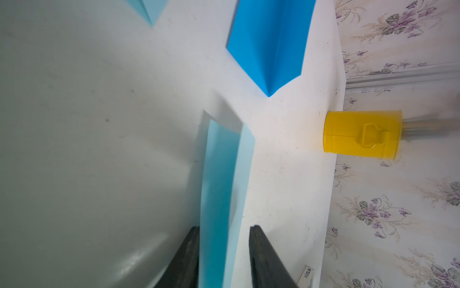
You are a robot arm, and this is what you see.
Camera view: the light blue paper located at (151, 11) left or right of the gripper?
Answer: I'd say left.
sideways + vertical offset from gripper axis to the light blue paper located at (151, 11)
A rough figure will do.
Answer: Move 3 centimeters to the left and 10 centimeters up.
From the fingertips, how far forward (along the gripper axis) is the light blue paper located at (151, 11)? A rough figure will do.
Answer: About 2 centimeters.
